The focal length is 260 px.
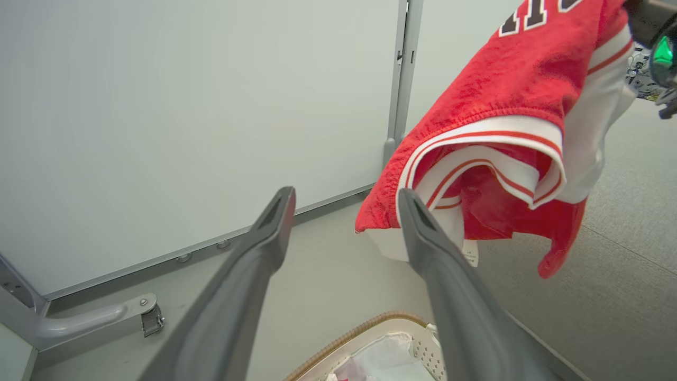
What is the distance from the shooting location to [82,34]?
0.361 metres

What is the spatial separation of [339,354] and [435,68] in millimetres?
770

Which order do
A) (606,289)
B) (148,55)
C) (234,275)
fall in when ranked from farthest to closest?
1. (148,55)
2. (606,289)
3. (234,275)

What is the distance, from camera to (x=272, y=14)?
0.489 m

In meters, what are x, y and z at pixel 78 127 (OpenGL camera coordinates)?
(-0.428, 0.093, -0.410)

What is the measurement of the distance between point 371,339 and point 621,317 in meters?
0.331

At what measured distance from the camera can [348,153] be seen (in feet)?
2.469

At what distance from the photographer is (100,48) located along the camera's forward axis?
381 millimetres

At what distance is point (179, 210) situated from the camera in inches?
22.32

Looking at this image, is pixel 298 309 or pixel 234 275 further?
pixel 298 309

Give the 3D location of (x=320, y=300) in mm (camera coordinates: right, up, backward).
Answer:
(-40, -262, -584)

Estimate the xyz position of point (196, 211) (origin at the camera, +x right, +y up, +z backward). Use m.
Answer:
(-0.321, -0.063, -0.589)

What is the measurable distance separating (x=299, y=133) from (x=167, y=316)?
496 millimetres

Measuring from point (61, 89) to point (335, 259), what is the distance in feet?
2.053

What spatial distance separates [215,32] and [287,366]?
2.021 ft

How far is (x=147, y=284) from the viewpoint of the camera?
0.603 metres

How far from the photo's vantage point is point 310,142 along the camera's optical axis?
2.198 ft

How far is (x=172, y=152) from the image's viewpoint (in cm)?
50.8

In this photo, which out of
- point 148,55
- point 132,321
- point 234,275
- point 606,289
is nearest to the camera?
point 234,275

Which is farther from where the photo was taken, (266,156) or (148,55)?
(266,156)

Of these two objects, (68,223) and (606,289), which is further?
(68,223)

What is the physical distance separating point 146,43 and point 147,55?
19 mm

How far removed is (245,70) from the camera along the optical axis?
51.0cm
